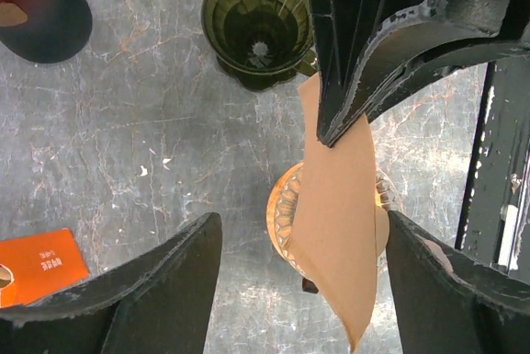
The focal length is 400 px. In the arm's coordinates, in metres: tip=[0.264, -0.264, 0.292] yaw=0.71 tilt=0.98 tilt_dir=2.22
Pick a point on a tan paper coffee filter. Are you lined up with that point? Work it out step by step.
Tan paper coffee filter: at (333, 247)
Spot straight below the gripper: (286, 213)
Offset right in the picture ≈ 0.018 m
Offset up in the picture ≈ -0.014 m
Picture right, in the arm's axes = (cos(yaw), sin(yaw)) = (cos(0.71), sin(0.71)) = (0.758, 0.652)
Picture up, in the arm's axes = (-sin(yaw), cos(yaw)) = (-0.652, 0.758)
Move = offset right · picture right + offset up · picture up = 0.018 · (0.758, 0.652) + (-0.014) · (-0.652, 0.758) = (0.023, 0.001) m
Target = tip + move = (0.264, -0.264) + (0.023, 0.001) = (0.287, -0.263) m
Distance to move = √(0.023² + 0.001²) = 0.023 m
Lined up (within 0.02 m)? 0.023 ≥ 0.02, so no
